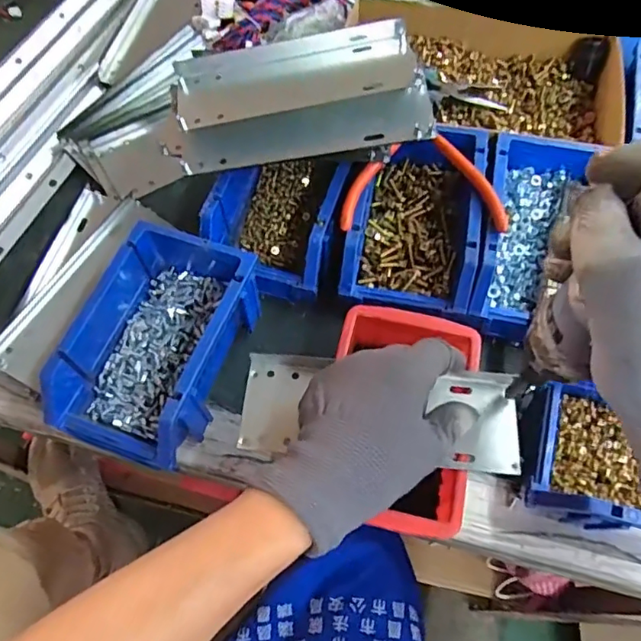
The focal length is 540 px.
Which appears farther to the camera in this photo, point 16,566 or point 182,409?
point 16,566

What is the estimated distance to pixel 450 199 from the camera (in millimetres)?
472

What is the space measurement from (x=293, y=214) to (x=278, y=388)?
17.6 centimetres

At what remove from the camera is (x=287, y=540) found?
0.269 metres

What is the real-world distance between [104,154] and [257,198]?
16.0cm

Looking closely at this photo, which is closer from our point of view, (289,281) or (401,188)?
(289,281)

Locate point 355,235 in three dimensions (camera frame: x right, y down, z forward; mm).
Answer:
(27, -64, 407)

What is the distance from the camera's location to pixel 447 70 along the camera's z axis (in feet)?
1.808

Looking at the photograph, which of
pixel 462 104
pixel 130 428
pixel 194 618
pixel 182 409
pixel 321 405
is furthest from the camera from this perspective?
pixel 462 104

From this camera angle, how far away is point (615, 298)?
18.1 centimetres

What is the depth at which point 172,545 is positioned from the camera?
10.85 inches

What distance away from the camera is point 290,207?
476 mm

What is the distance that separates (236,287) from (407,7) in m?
0.378

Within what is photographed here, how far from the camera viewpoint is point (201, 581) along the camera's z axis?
258 millimetres

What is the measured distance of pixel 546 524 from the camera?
1.224 ft

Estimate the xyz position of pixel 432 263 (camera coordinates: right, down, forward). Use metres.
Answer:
(0.091, -0.046, 0.438)

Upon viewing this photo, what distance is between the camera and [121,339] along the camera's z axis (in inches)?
16.18

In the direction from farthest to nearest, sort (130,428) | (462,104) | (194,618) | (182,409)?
(462,104) > (130,428) > (182,409) > (194,618)

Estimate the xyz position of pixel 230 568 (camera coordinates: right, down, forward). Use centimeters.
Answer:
(-4.3, 11.9, 26.0)

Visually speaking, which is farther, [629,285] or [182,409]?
[182,409]

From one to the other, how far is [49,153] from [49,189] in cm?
4.1

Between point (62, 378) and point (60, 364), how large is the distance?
1.1 cm

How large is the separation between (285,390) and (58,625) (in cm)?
17.9
